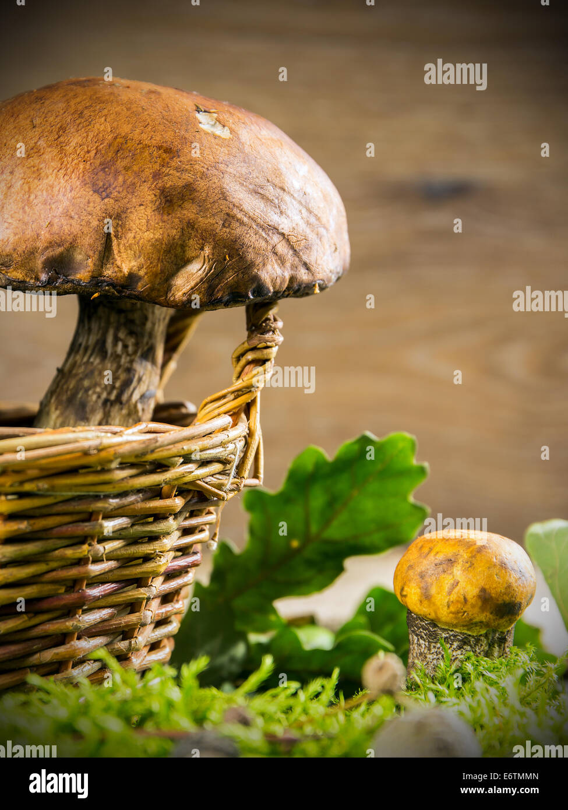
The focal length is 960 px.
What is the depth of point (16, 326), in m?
0.48
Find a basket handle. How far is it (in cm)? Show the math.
Position in the image: (249, 384)
Endpoints: (244, 484), (261, 305)
Size in the image = √((261 − 244)² + (484 − 305)²) = 180 px
True size ≈ 5.0 cm
Distance = focal length × true size ÷ size in the image = 960 × 5.0 ÷ 180 = 26.7 cm
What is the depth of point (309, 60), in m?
0.47
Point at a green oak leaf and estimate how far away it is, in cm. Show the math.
Position in the image: (307, 535)
Endpoints: (173, 654), (414, 446)
Size in the image = √((414 − 173)² + (654 − 446)²) = 318 px
True size ≈ 10.8 cm
Distance = focal length × true size ÷ size in the image = 960 × 10.8 ÷ 318 = 32.6 cm
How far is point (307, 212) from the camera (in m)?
0.26
